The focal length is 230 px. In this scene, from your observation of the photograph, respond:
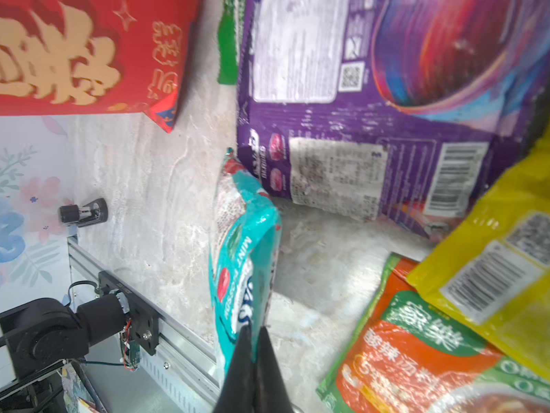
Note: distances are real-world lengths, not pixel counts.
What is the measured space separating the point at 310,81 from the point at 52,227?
2.244ft

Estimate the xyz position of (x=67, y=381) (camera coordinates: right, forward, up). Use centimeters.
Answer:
(-59.1, 60.8, -46.9)

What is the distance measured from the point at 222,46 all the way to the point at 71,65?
114 millimetres

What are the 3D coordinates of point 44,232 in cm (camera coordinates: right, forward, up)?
(-54.8, 50.3, -5.8)

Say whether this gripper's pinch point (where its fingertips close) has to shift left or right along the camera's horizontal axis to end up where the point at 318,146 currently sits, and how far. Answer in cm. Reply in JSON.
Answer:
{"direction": "right", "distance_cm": 3.5}

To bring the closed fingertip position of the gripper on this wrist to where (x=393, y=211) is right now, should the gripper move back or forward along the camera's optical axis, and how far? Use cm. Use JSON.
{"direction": "forward", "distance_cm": 4.5}

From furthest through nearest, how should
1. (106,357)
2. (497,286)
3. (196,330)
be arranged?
(106,357) → (196,330) → (497,286)

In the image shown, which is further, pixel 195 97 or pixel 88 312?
pixel 88 312

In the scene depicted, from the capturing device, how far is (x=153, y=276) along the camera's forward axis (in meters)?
0.330

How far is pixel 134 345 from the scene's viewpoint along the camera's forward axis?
371 millimetres

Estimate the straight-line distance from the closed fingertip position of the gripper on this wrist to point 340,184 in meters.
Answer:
0.095

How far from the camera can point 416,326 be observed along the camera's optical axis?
14.5 cm

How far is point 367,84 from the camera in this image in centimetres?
12.0

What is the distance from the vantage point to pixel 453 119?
111mm

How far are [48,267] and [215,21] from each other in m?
0.660

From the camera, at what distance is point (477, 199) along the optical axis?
0.404 feet

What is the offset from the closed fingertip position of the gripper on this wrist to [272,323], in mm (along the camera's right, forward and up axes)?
(6, 125, -52)

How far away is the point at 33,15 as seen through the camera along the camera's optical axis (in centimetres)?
11.2

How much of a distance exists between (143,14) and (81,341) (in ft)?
1.272

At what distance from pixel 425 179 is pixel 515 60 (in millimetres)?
50

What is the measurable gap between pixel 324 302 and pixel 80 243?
0.568m

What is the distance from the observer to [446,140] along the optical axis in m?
0.115

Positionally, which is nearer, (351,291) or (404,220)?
(404,220)

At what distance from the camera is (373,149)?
128 millimetres

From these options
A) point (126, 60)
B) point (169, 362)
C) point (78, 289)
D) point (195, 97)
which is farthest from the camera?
point (78, 289)

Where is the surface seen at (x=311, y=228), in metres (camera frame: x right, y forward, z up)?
(0.027, 0.187, -0.016)

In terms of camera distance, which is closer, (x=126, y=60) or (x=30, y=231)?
(x=126, y=60)
